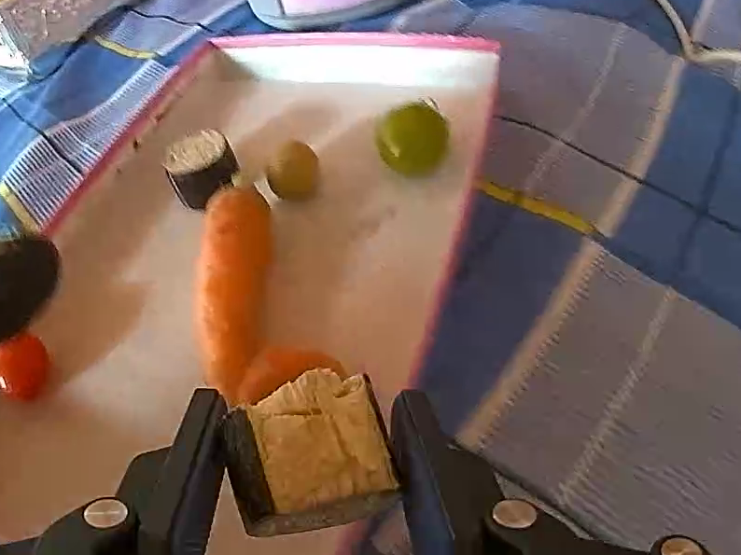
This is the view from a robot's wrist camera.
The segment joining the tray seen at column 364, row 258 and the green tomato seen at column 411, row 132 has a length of 59 millimetres.
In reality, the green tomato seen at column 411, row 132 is 33 millimetres wide.
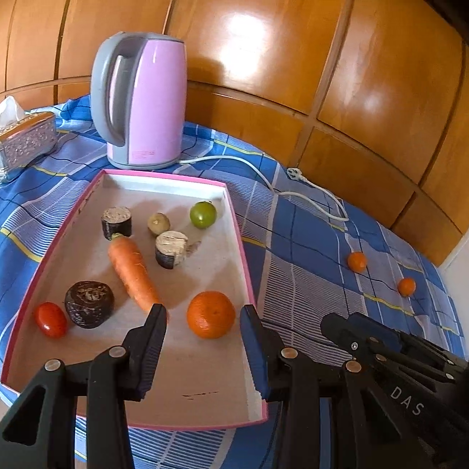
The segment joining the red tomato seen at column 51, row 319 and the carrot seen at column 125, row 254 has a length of 86 millimetres.
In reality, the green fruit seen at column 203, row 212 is 32 millimetres wide.
